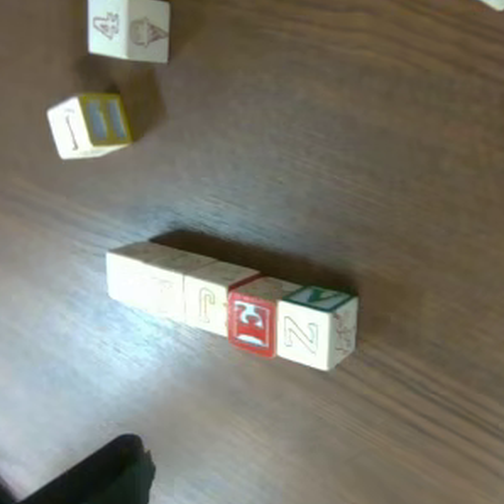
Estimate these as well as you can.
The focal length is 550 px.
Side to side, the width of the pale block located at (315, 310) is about 1.5 inches.
